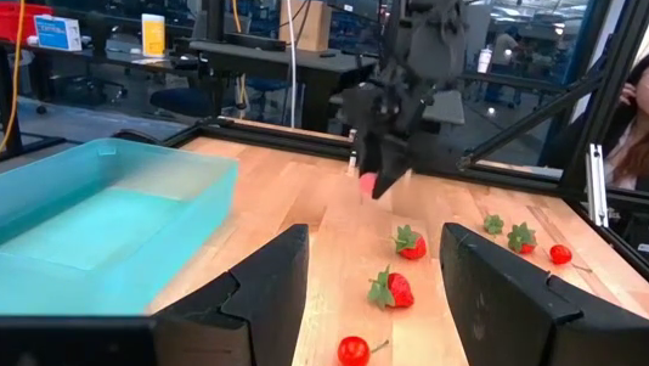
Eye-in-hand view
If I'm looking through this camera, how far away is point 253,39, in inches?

49.0 inches

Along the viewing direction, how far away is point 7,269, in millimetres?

284 millimetres

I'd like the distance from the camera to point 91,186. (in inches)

20.0 inches

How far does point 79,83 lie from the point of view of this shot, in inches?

147.2 inches

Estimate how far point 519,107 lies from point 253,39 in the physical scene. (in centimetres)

295.1 centimetres

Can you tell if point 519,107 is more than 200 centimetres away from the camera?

Yep

